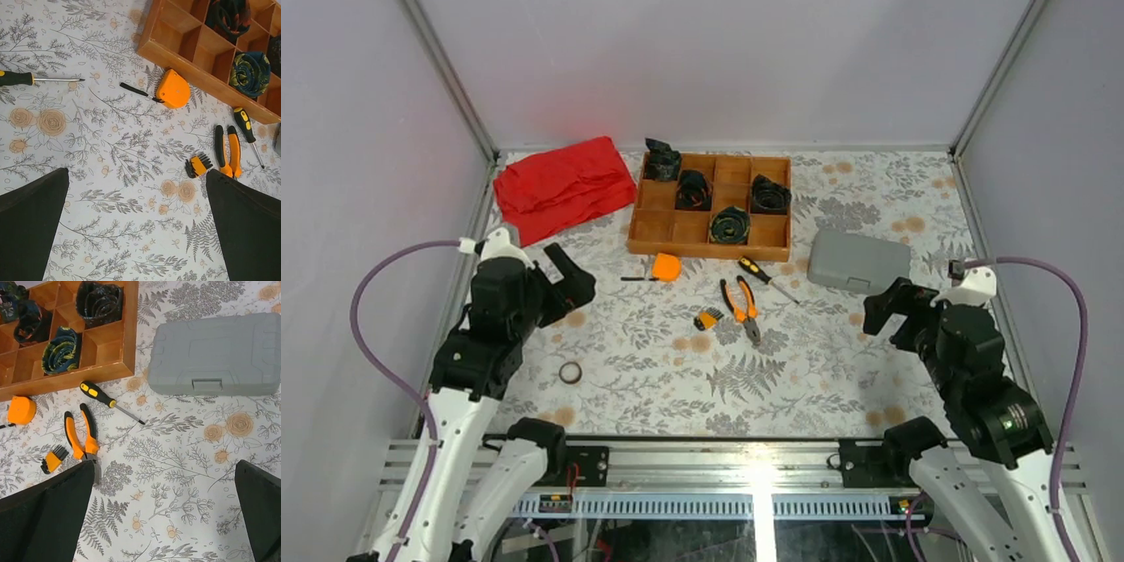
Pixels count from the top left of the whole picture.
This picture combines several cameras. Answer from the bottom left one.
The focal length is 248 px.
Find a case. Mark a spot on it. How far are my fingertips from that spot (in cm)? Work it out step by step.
Where the fingertips would meet: at (163, 465), depth ≈ 14.9 cm
Case: at (216, 353), depth ≈ 36.2 cm
Forward = object depth − fingertip depth = 36.2 − 14.9 = 21.3 cm
Right of the fingertips ≈ 7.7 cm
Down from the fingertips ≈ -13.8 cm
Straight-line distance = √(forward² + right² + down²) = √(21.3² + 7.7² + (-13.8)²) = 26.5 cm
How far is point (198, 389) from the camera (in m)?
0.38
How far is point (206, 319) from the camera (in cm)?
38.7
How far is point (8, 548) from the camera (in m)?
0.07
